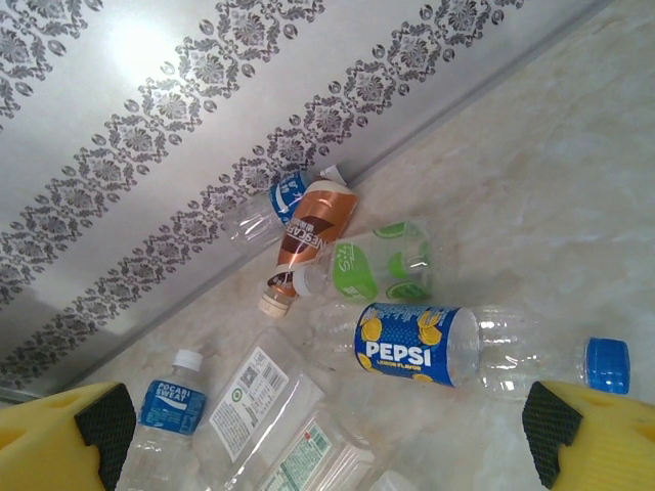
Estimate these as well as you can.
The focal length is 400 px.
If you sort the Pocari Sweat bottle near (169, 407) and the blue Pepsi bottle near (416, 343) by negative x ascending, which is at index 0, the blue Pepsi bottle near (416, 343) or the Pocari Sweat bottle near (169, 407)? the blue Pepsi bottle
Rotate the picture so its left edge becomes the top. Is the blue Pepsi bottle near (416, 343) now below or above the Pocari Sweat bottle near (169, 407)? below
